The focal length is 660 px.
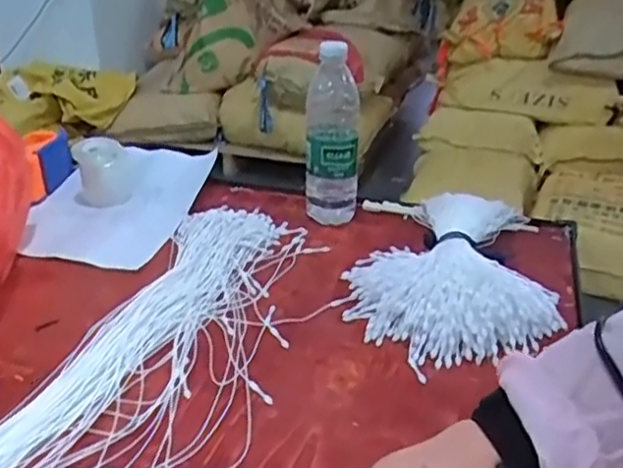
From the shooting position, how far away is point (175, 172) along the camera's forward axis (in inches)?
36.58

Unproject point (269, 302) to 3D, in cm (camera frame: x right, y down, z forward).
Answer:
(-4.2, 6.9, 67.4)

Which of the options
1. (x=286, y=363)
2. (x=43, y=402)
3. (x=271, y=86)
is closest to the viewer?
(x=43, y=402)

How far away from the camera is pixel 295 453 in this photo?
49.0 centimetres

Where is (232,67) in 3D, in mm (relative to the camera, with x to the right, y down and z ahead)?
(-333, -702, 2793)

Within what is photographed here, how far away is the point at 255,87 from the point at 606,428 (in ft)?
7.94

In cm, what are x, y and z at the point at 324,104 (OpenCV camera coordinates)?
(1.6, -15.6, 80.1)

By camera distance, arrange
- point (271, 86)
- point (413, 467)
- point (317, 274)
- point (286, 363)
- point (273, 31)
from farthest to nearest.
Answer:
point (273, 31), point (271, 86), point (317, 274), point (286, 363), point (413, 467)

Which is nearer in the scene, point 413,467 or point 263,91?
point 413,467

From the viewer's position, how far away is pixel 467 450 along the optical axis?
357 millimetres

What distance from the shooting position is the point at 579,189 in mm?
2035

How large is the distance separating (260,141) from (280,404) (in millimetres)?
2345

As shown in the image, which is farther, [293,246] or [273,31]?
[273,31]

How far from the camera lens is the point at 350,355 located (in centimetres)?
59.4

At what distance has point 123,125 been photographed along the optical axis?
9.019 feet

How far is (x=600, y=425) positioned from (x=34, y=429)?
398 millimetres

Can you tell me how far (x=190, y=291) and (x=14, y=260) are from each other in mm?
228

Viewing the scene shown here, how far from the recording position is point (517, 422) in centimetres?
35.0

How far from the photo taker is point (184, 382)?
562 mm

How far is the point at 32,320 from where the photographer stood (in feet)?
2.13

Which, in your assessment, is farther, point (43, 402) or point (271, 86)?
point (271, 86)

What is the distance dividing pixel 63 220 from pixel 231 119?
2.02 meters

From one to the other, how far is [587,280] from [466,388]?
1462 mm
